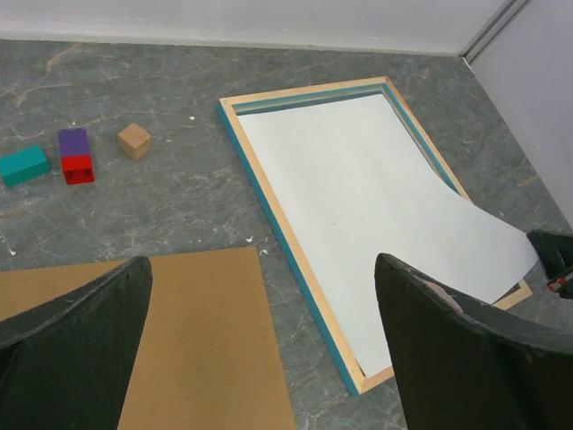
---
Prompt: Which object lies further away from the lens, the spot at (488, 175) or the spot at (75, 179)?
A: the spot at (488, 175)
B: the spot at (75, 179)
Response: A: the spot at (488, 175)

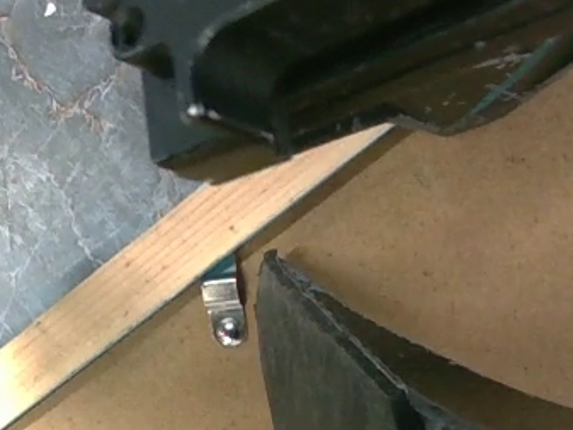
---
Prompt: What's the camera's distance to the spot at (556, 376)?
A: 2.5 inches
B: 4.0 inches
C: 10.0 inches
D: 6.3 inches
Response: D: 6.3 inches

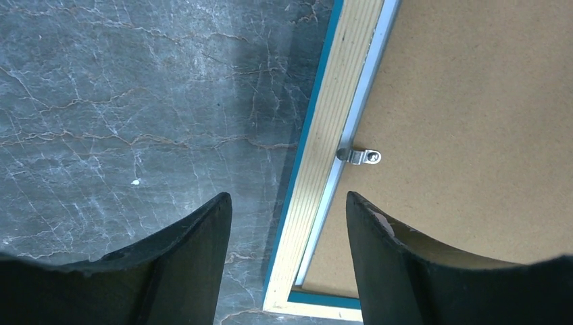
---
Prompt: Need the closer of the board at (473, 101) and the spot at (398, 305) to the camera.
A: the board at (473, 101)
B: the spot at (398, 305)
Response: B: the spot at (398, 305)

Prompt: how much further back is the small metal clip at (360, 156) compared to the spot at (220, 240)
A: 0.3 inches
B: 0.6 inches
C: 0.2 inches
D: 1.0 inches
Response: D: 1.0 inches

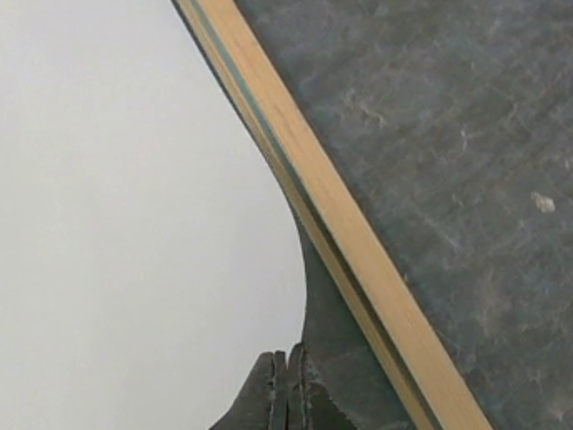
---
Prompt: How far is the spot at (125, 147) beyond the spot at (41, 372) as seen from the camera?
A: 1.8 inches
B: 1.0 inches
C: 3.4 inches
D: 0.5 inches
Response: A: 1.8 inches

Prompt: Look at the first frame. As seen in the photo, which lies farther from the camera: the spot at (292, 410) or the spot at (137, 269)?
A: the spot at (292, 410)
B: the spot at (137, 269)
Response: A: the spot at (292, 410)

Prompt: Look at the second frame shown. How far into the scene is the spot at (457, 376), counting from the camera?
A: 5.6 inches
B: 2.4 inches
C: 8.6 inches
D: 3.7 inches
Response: D: 3.7 inches

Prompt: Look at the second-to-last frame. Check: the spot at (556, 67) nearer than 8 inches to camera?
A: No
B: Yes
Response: B: Yes

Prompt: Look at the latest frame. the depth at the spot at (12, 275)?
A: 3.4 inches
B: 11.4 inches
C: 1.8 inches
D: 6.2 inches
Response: B: 11.4 inches

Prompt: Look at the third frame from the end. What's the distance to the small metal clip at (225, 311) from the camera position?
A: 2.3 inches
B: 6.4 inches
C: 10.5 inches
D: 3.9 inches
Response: B: 6.4 inches

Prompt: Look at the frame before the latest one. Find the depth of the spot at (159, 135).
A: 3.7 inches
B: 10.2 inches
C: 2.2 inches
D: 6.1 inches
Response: D: 6.1 inches

